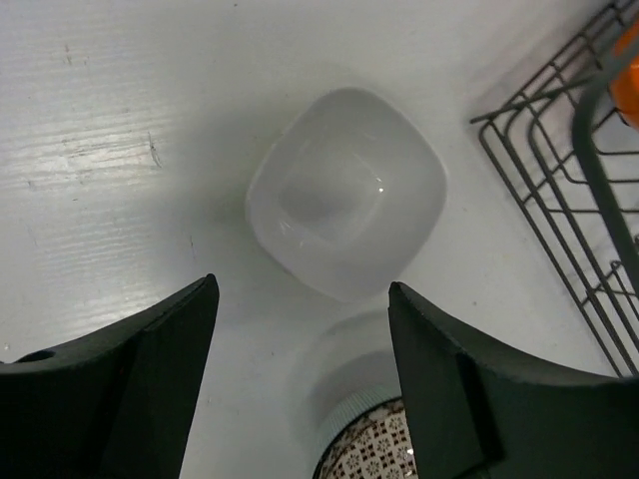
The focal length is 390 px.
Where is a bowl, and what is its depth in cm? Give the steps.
Location: (346, 195)
Edges: (287, 268), (409, 122)
Size in the image = sqrt((409 - 287)^2 + (268 - 122)^2) = 190 px
True size: about 12.3 cm
Depth = focal length * true size / size in the image = 390 * 12.3 / 190 = 25.2 cm
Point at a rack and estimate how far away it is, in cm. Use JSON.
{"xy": [562, 150], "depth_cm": 29.3}
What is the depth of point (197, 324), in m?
0.124
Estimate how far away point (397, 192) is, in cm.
26.1
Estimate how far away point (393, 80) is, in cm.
24.4
